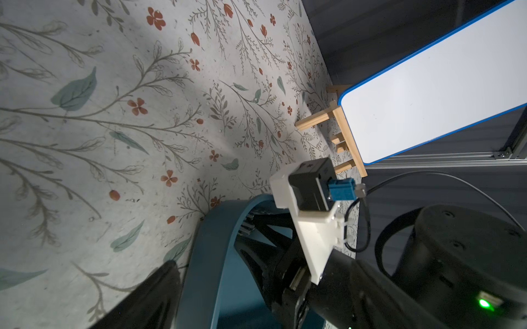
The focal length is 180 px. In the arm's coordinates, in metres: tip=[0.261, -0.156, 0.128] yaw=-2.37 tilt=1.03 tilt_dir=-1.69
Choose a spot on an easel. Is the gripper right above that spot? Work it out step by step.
Easel: pixel (343, 139)
Spot straight below the gripper: (162, 234)
Gap right in the picture ≈ 0.311 m
Gap up in the picture ≈ 0.125 m
Picture right, in the arm's axes = (cos(yaw), sin(yaw)) = (cos(-2.37), sin(-2.37)) = (-0.717, -0.697)
Picture up, in the arm's axes = (-sin(yaw), cos(yaw)) = (0.697, -0.717)
Move = gap right × picture right + gap up × picture up = 0.311 × (-0.717, -0.697) + 0.125 × (0.697, -0.717) = (-0.136, -0.306) m
Target = tip + move = (0.261, -0.156) + (-0.136, -0.306) = (0.125, -0.462) m
Length of the move = √((-0.136)² + (-0.306)²) = 0.335 m
Lined up (within 0.02 m)? 0.335 ≥ 0.02, so no
